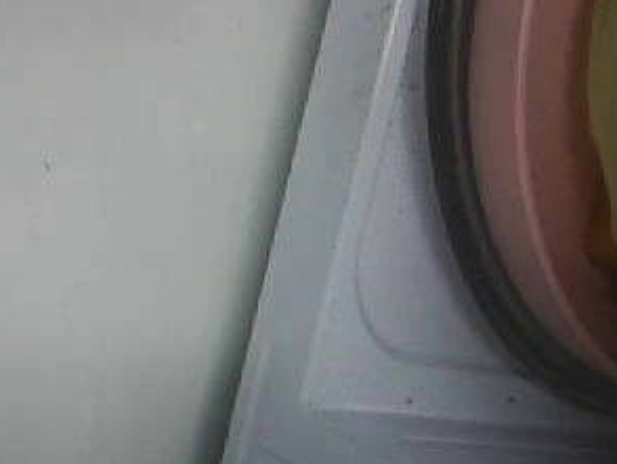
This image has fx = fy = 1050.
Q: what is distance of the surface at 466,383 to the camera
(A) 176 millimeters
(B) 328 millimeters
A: (B) 328 millimeters
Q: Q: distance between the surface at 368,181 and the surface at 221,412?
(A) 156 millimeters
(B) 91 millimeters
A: (B) 91 millimeters
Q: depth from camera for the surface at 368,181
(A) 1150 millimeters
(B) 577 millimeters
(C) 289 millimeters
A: (C) 289 millimeters
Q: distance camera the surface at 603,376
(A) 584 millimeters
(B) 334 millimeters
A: (B) 334 millimeters
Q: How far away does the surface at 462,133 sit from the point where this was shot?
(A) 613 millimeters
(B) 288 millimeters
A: (B) 288 millimeters
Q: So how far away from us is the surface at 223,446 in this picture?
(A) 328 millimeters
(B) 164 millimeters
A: (A) 328 millimeters
